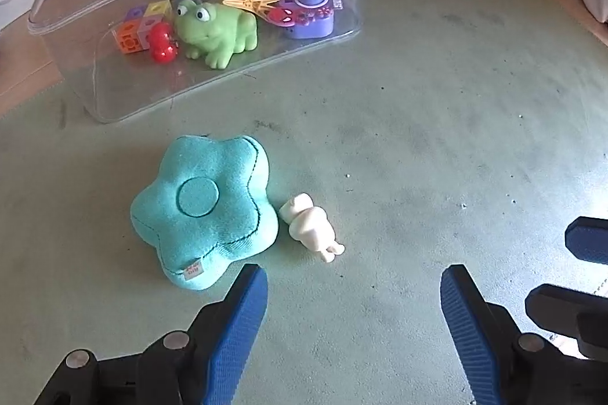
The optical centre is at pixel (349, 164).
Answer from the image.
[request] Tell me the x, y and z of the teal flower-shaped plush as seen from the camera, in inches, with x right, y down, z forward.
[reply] (-2.7, 0.6, 6.2)
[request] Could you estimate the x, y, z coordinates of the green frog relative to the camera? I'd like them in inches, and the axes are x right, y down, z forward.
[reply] (-3.5, -3.7, 8.1)
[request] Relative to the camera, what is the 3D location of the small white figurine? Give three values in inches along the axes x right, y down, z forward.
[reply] (-0.8, 0.9, 6.5)
